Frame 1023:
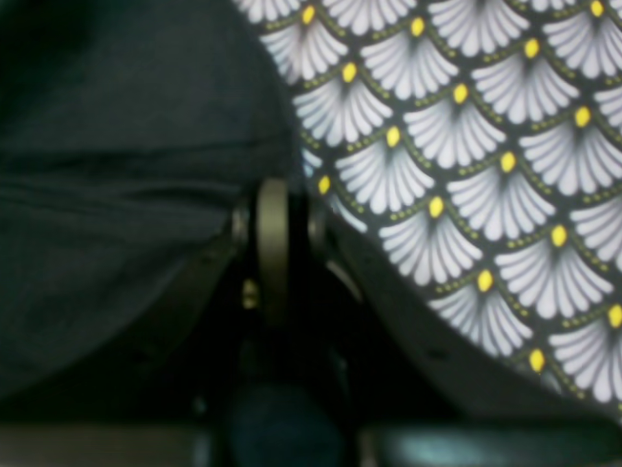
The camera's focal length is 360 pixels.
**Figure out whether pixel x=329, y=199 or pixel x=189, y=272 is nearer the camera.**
The nearer one is pixel x=189, y=272.

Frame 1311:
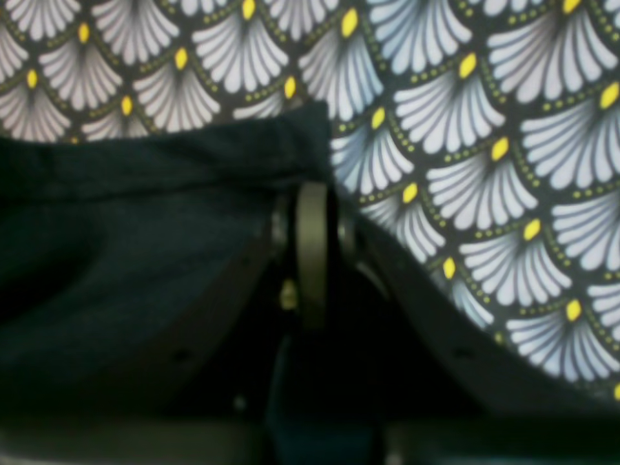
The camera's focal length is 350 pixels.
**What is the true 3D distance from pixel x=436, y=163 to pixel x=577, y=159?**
Approximately 47 mm.

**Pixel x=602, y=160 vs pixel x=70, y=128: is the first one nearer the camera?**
Yep.

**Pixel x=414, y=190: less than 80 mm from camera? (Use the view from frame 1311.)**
Nope.

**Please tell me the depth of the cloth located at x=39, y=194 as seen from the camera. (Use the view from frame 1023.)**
115 mm, roughly.

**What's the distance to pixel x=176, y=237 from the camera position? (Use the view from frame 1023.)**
Looks like 112 mm.

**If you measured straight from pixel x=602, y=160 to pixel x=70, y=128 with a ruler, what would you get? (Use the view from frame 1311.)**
I get 217 mm.

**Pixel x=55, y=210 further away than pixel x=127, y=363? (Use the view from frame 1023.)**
Yep.

